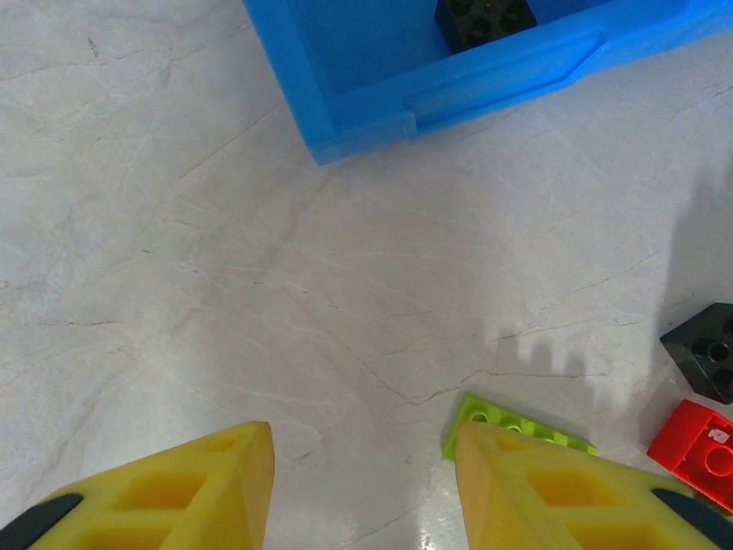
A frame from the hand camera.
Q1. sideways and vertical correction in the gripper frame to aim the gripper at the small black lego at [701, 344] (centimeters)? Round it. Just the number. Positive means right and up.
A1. +15, -4

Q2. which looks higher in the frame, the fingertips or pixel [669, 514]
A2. The fingertips

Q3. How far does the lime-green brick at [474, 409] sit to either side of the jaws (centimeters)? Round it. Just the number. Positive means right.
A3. +5

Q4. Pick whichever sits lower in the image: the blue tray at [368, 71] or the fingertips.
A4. The fingertips

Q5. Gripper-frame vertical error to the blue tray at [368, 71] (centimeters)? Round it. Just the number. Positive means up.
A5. +7

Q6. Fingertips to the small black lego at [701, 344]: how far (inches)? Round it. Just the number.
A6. 7

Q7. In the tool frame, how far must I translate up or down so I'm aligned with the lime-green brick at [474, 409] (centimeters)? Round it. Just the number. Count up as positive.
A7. -7

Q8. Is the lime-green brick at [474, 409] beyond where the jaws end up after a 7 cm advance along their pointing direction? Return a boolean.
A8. True

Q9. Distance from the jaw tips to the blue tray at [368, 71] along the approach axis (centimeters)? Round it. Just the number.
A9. 17

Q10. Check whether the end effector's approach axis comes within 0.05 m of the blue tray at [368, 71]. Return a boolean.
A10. False

